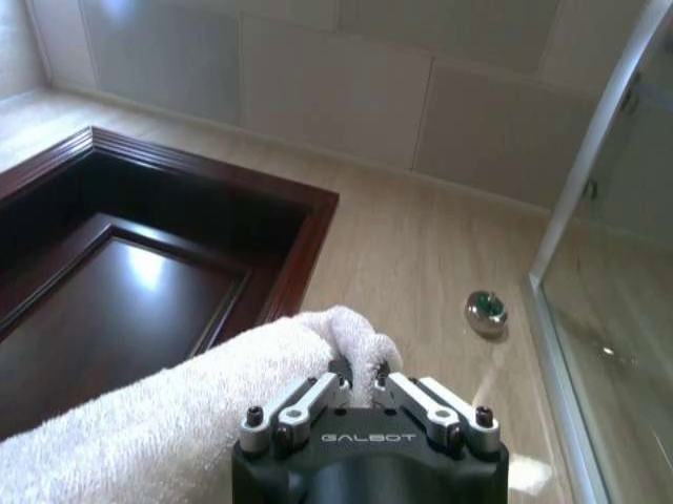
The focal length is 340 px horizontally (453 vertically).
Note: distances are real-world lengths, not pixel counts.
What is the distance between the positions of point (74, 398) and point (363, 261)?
0.631 meters

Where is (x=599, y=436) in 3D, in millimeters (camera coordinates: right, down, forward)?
(428, 222, 557)

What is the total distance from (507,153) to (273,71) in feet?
2.492

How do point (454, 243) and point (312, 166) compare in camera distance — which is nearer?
point (454, 243)

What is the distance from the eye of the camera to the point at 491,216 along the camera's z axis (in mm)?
1047

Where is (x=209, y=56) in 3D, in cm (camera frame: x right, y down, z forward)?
(-43.5, -50.3, 113.2)

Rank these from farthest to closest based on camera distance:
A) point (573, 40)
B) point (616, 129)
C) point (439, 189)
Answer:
point (439, 189) → point (573, 40) → point (616, 129)

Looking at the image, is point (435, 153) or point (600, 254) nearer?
point (600, 254)

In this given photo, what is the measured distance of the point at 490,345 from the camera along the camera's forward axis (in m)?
0.714

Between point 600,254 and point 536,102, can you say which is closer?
point 600,254

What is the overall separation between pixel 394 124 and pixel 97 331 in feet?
2.961

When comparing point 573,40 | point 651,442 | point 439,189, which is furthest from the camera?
point 439,189

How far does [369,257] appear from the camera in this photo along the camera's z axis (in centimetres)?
85.6

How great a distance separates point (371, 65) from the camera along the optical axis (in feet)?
3.380

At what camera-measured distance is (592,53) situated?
0.894 meters

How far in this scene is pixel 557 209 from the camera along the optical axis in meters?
0.758

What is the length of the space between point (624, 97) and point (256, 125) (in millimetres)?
1003

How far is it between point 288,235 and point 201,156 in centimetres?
33.7

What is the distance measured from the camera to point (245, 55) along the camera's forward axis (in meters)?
1.103

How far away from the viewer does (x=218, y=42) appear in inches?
43.56

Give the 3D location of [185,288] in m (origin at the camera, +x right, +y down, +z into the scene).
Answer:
(-0.396, 0.060, 0.871)

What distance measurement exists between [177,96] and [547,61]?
3.890ft

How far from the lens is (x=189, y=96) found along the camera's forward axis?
3.949 ft
